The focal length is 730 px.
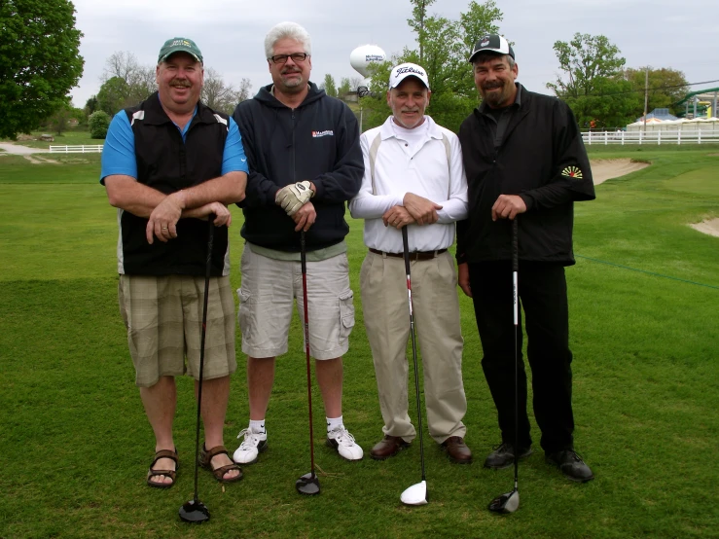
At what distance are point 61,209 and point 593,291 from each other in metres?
13.3

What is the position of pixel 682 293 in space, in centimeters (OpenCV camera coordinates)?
(337, 25, 764)

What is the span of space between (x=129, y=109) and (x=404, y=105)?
4.74ft

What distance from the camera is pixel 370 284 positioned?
164 inches

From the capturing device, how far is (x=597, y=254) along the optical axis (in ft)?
33.0

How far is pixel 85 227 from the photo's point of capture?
13.7 metres

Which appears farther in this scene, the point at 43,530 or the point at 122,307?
the point at 122,307

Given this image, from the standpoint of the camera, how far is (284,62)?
392 cm

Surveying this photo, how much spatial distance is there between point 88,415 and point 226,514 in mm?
1619

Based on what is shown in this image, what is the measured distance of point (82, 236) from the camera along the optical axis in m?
12.3

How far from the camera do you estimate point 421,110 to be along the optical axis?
13.3 feet

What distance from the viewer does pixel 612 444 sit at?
161 inches

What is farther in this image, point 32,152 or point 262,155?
point 32,152

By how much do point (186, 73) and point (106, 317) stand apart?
385 centimetres

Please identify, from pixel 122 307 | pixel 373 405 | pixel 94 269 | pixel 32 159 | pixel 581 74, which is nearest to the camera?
pixel 122 307

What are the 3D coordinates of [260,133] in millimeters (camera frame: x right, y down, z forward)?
(-542, -742, 4000)

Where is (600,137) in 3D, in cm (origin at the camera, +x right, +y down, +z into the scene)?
(1497, -818, 4544)

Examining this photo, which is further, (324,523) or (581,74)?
(581,74)

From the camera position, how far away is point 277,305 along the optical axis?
413 centimetres

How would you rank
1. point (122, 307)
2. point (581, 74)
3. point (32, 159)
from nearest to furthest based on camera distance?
point (122, 307), point (32, 159), point (581, 74)

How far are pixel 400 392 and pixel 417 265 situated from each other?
29.0 inches

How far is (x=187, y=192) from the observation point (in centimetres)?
360

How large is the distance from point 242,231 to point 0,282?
5.32 metres
